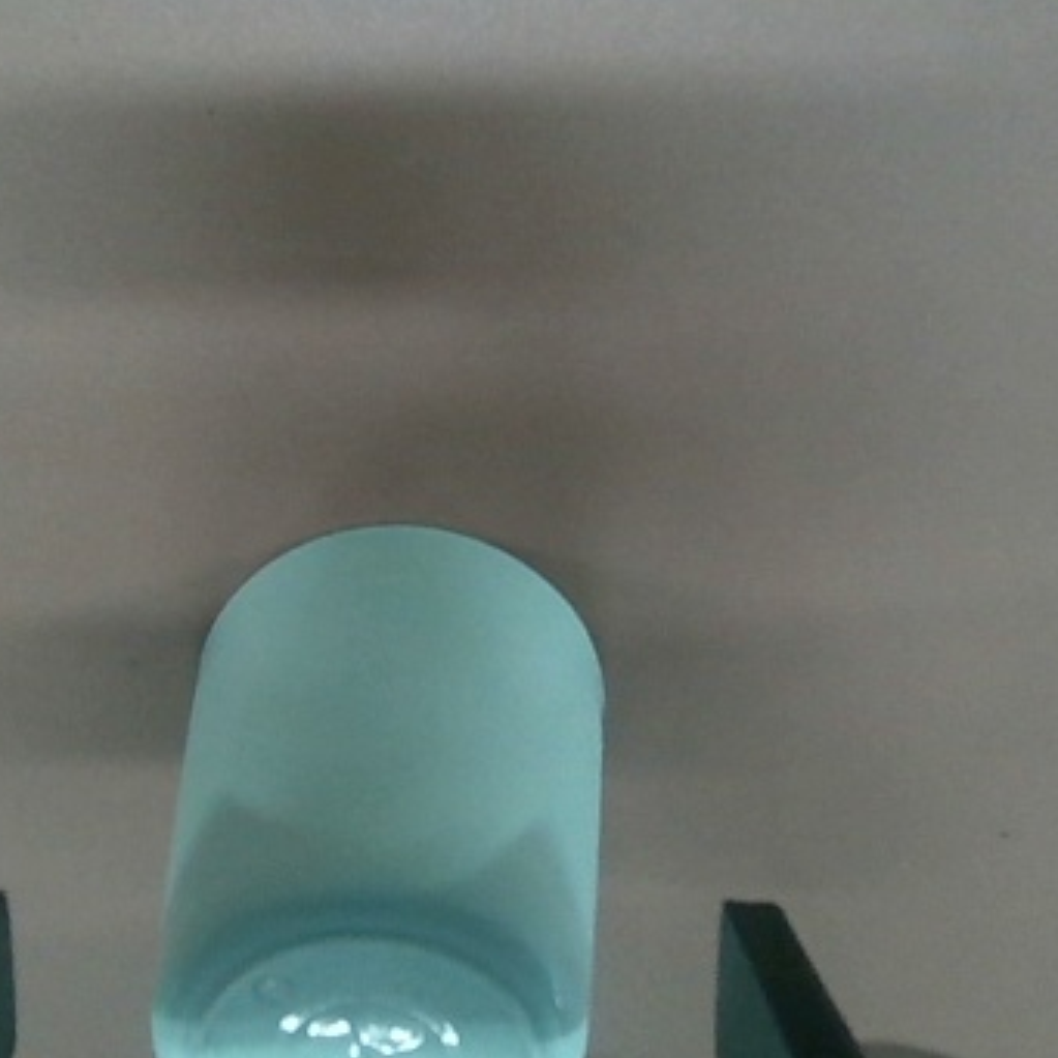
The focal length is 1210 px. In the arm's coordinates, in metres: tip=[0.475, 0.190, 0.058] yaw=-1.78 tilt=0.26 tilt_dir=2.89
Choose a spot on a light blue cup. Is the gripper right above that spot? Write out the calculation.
Light blue cup: pixel (370, 1006)
Where the gripper would land: (378, 928)
Offset right in the image: about 0.000 m
Offset up in the image: about 0.006 m (measured parallel to the ground, though from here the point appears below the landing spot)
Image right, in the arm's axes = (cos(yaw), sin(yaw)) = (cos(-1.78), sin(-1.78)) = (-0.208, -0.978)
Image up, in the arm's axes = (-sin(yaw), cos(yaw)) = (0.978, -0.208)
Move = offset right * image right + offset up * image up = 0.000 * (-0.208, -0.978) + 0.006 * (0.978, -0.208) = (0.006, -0.001) m
Target = tip + move = (0.475, 0.190) + (0.006, -0.001) = (0.481, 0.189) m
Distance to move = sqrt(0.006^2 + (-0.001)^2) = 0.006 m
Lined up (within 0.02 m)? 0.006 < 0.02, so yes
